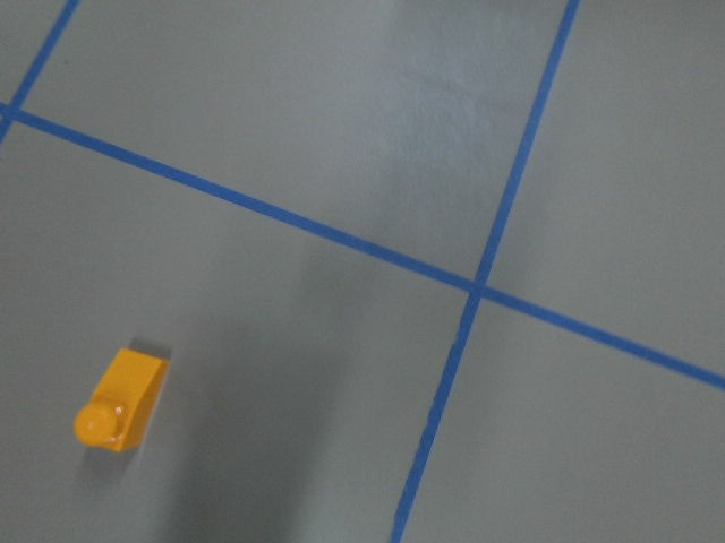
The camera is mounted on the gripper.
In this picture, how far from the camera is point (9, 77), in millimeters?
425 mm.
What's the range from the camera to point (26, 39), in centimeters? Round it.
43 cm.
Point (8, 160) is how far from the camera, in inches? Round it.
16 in.
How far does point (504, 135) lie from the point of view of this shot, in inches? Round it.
17 in.
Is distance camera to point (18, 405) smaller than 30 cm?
No.
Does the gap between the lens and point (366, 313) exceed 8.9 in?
Yes.
